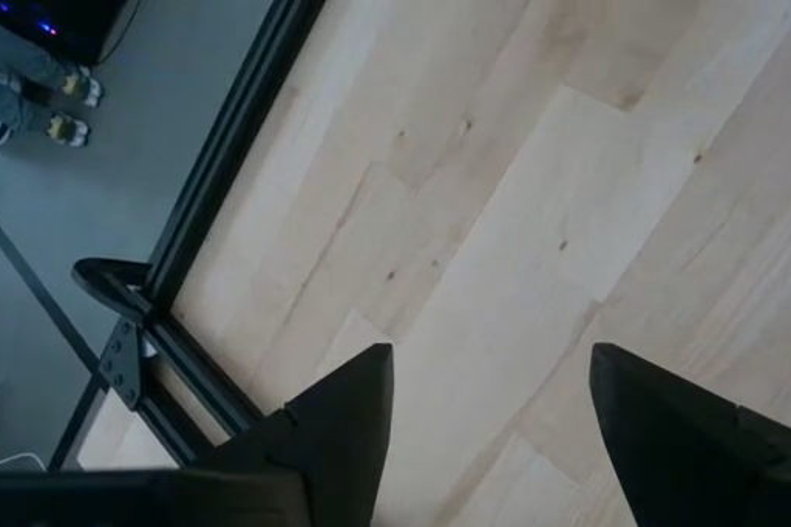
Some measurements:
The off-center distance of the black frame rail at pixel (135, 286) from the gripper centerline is 28.7 cm left.
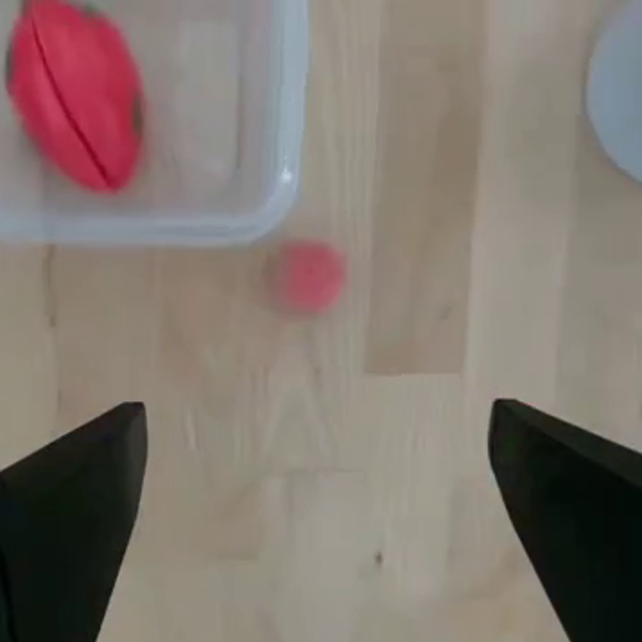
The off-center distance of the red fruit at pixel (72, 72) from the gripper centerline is 7.6 cm left.
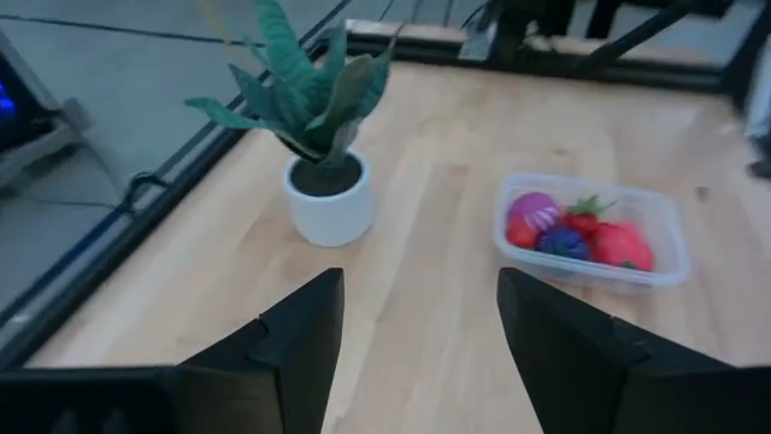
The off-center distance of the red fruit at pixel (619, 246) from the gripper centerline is 21.3 cm right.
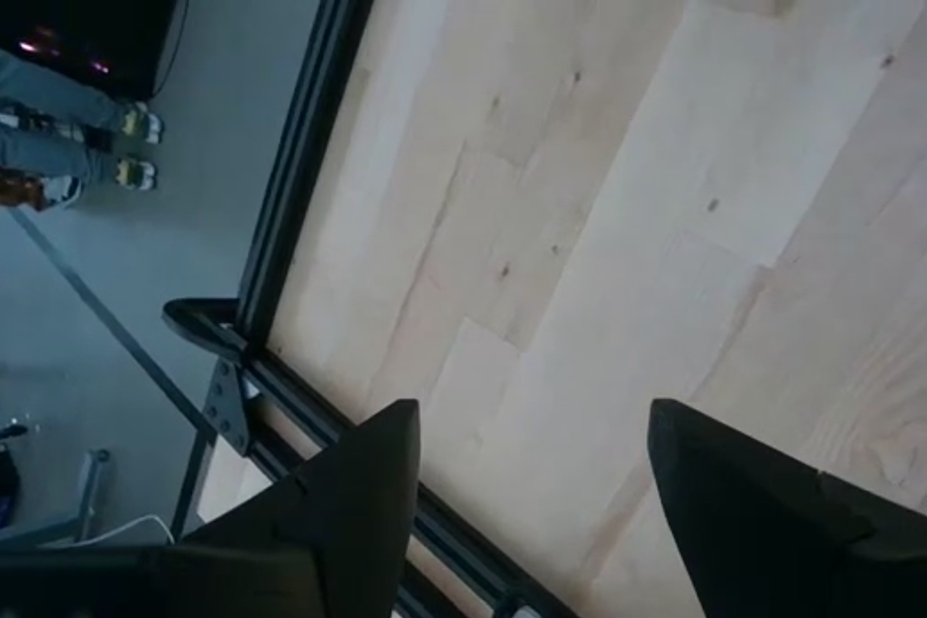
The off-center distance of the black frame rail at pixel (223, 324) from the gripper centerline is 22.0 cm left.
